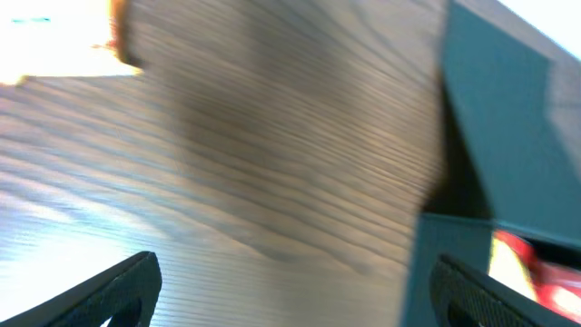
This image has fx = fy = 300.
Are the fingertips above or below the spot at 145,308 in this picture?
Above
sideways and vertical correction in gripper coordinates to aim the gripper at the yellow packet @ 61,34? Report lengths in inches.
Left: 5.5in and up: 2.5in
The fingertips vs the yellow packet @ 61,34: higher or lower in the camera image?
Lower
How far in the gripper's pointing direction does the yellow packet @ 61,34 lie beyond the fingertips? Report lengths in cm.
12.1cm
